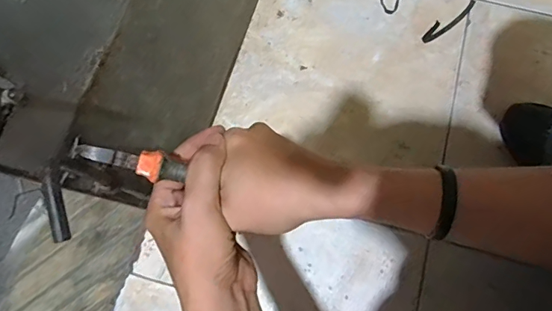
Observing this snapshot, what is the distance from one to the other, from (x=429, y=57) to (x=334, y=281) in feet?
1.23

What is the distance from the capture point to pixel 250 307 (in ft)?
1.08

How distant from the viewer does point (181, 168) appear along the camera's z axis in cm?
33.2

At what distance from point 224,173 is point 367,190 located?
10.5 centimetres

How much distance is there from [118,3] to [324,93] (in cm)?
40.4

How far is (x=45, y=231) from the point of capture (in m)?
0.72

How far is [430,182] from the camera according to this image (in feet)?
0.97

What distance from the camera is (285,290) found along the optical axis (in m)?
0.62

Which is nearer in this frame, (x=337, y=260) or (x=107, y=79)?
(x=107, y=79)

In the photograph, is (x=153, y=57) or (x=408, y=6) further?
(x=408, y=6)

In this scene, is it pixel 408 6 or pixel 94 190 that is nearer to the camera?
pixel 94 190

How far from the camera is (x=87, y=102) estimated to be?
322 millimetres

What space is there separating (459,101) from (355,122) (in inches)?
6.54

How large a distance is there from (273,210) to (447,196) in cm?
12.1

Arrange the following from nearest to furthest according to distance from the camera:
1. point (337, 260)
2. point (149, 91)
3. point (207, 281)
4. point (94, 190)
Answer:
point (207, 281), point (94, 190), point (149, 91), point (337, 260)

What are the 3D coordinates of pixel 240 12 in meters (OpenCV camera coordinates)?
(-0.050, -0.205, 0.614)

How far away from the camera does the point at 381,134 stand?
65.9 cm

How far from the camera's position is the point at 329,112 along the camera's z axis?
669mm

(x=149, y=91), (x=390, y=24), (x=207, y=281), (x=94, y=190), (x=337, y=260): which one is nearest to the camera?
(x=207, y=281)

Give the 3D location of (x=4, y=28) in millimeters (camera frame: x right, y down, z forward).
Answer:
(-139, -66, 230)

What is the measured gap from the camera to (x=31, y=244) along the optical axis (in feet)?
2.37

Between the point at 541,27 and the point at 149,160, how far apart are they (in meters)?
0.66

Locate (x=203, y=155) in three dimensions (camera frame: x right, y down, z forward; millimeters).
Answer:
(-51, -1, 322)
